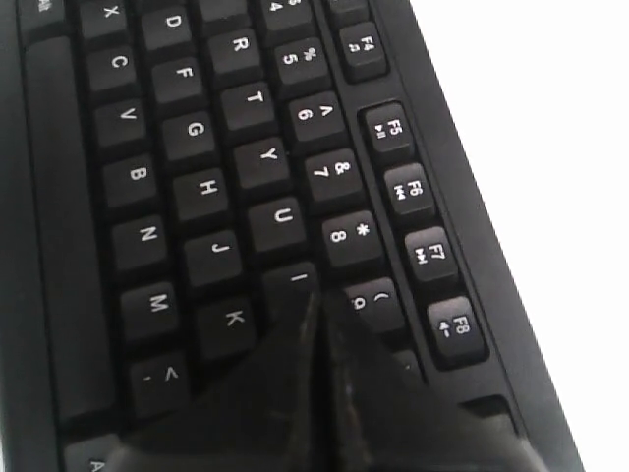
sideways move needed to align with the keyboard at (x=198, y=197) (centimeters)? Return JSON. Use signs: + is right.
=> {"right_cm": -3.4}
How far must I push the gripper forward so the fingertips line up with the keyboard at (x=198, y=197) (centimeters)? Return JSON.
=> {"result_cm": 3.0}
